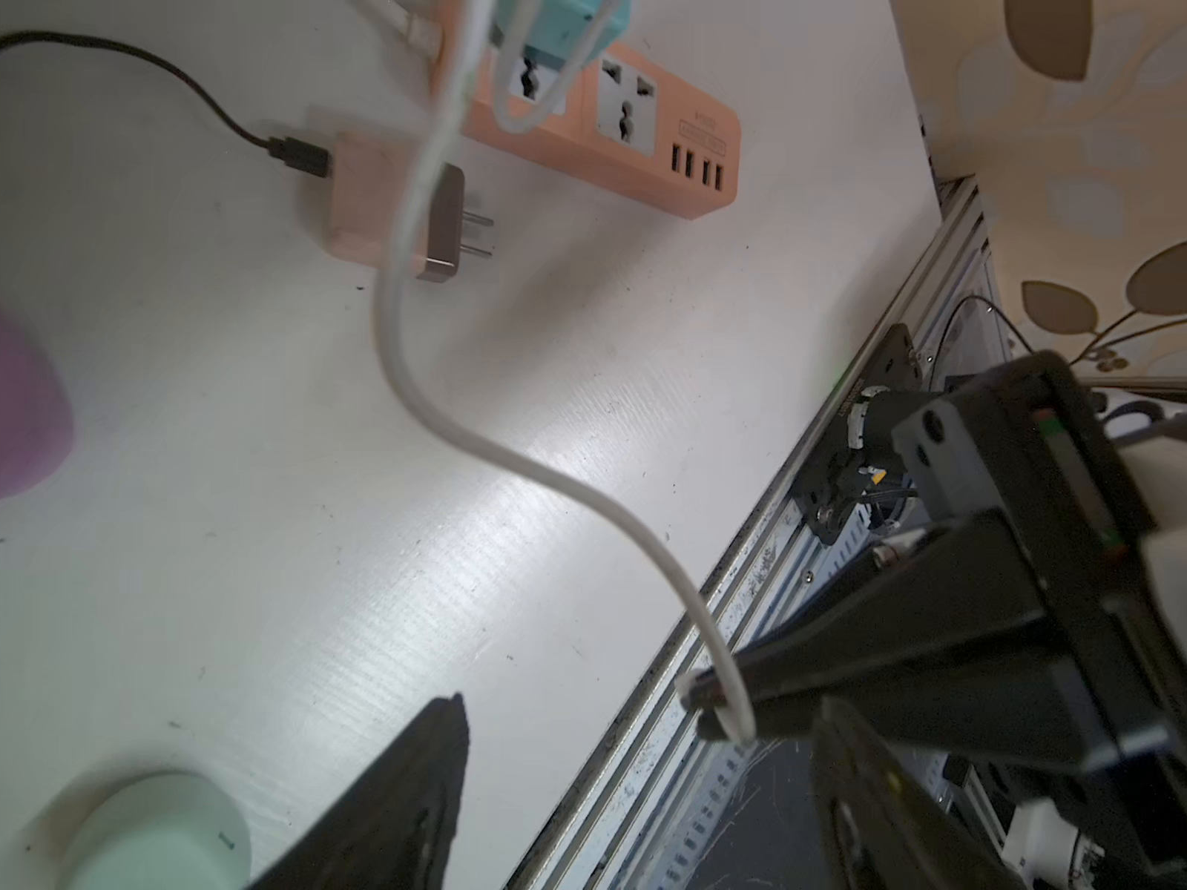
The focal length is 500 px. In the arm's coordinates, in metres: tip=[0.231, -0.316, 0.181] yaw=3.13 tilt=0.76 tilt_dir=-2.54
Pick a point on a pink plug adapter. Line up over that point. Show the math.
Pink plug adapter: at (383, 204)
Going straight down, the gripper lands at: (416, 545)
Gap right in the picture ≈ -0.015 m
Gap up in the picture ≈ 0.128 m
Picture right, in the arm's axes = (cos(yaw), sin(yaw)) = (cos(3.13), sin(3.13)) = (-1.000, 0.012)
Picture up, in the arm's axes = (-sin(yaw), cos(yaw)) = (-0.012, -1.000)
Move = gap right × picture right + gap up × picture up = -0.015 × (-1.000, 0.012) + 0.128 × (-0.012, -1.000) = (0.013, -0.128) m
Goal = tip + move = (0.231, -0.316) + (0.013, -0.128) = (0.244, -0.444) m
Length of the move = √(0.013² + (-0.128)²) = 0.129 m
Lined up before moving (within 0.02 m)? 0.129 ≥ 0.02, so no
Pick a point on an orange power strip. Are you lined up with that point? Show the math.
Orange power strip: at (623, 130)
Going straight down, the gripper lands at: (416, 545)
Gap right in the picture ≈ 0.089 m
Gap up in the picture ≈ 0.182 m
Picture right, in the arm's axes = (cos(yaw), sin(yaw)) = (cos(3.13), sin(3.13)) = (-1.000, 0.012)
Picture up, in the arm's axes = (-sin(yaw), cos(yaw)) = (-0.012, -1.000)
Move = gap right × picture right + gap up × picture up = 0.089 × (-1.000, 0.012) + 0.182 × (-0.012, -1.000) = (-0.091, -0.181) m
Goal = tip + move = (0.231, -0.316) + (-0.091, -0.181) = (0.140, -0.497) m
Length of the move = √((-0.091)² + (-0.181)²) = 0.203 m
Lined up (within 0.02 m)? 0.203 ≥ 0.02, so no
